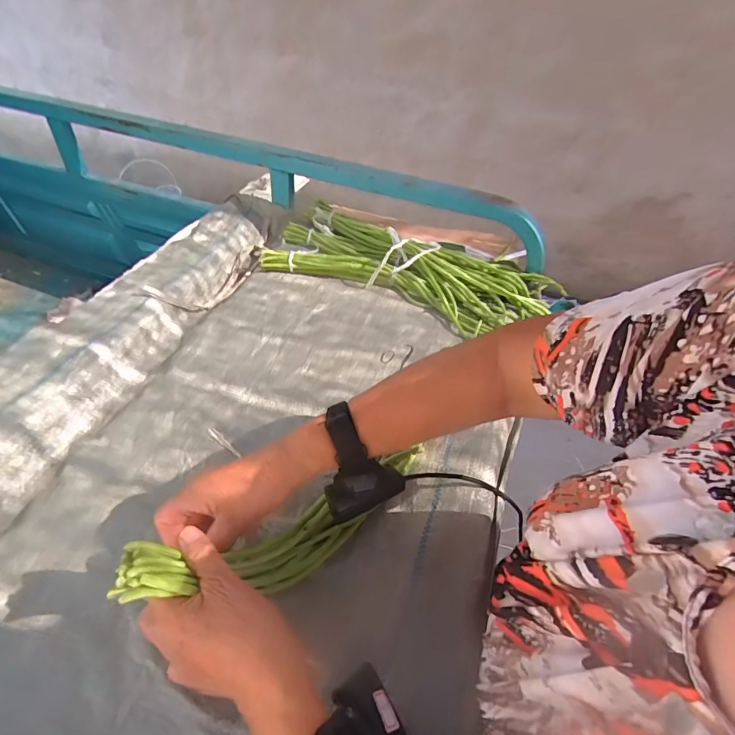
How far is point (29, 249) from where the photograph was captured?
1.205 metres

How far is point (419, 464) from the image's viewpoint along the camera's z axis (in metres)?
0.499

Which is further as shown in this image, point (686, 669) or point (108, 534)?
point (108, 534)

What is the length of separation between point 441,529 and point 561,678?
0.731 feet

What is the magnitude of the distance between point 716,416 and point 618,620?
11.5 centimetres

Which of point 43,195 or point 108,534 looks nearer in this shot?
point 108,534

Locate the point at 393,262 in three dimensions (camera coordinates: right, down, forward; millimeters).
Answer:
(46, -184, 767)

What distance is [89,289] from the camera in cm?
116.6

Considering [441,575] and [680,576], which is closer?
[680,576]

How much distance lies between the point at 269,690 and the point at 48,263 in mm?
1327

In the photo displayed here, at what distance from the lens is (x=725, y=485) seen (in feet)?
0.631

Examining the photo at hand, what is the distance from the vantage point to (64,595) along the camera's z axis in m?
0.383

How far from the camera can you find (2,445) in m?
0.468

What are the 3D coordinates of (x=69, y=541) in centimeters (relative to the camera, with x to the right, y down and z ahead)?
(-28.3, 16.5, 41.5)

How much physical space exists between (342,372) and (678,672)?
472 mm

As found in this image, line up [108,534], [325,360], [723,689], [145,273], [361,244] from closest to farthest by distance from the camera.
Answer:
[723,689]
[108,534]
[325,360]
[145,273]
[361,244]

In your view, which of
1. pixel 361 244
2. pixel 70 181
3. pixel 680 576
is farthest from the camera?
pixel 70 181

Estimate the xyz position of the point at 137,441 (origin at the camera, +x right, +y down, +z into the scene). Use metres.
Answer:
(-0.262, 0.084, 0.499)

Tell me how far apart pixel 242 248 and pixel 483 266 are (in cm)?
44.0

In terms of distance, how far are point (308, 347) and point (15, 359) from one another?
0.365 m

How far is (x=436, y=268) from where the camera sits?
0.728 metres

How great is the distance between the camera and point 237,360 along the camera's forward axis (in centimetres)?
60.5

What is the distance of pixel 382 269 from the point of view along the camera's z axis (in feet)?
2.393
